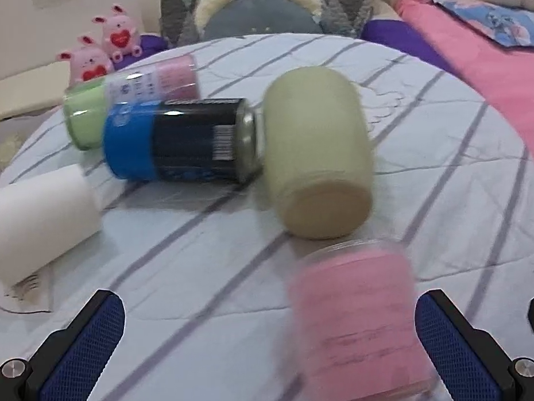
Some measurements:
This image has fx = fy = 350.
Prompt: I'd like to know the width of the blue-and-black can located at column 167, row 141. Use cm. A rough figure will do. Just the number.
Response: 6

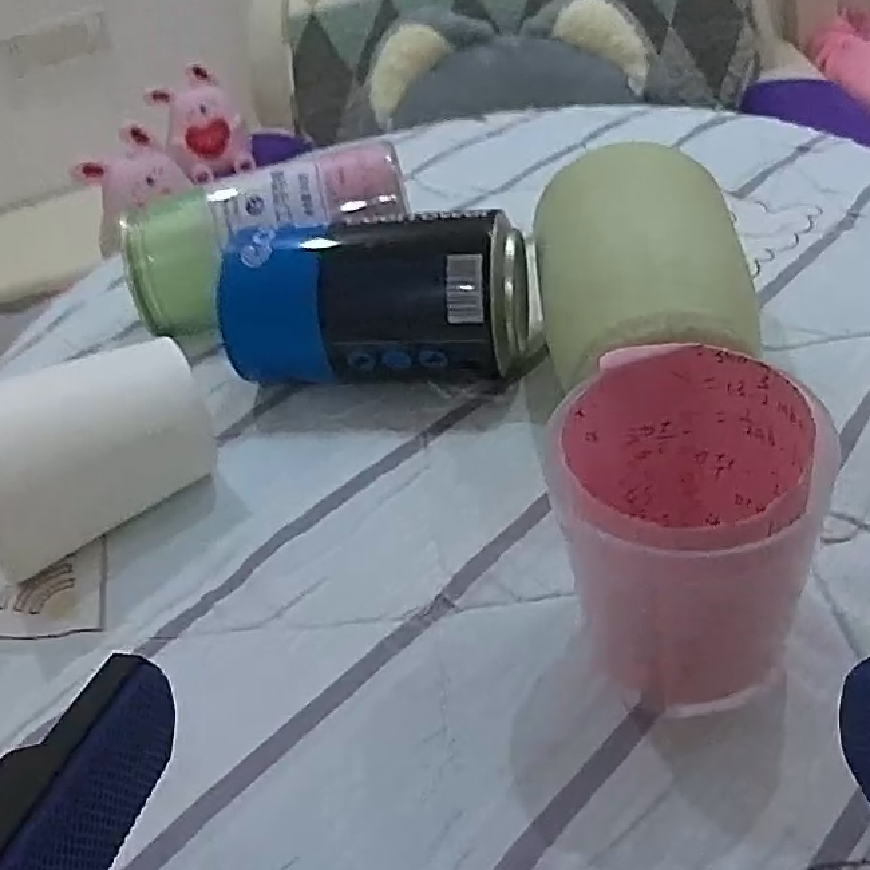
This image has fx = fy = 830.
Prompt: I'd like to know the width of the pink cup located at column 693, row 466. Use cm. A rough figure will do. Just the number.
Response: 6

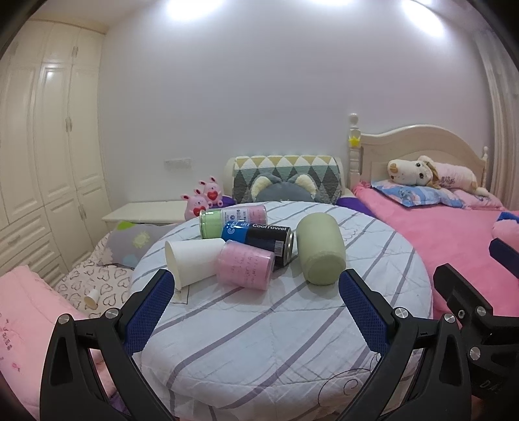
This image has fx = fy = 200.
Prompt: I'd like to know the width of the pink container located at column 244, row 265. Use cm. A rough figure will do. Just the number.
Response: 7

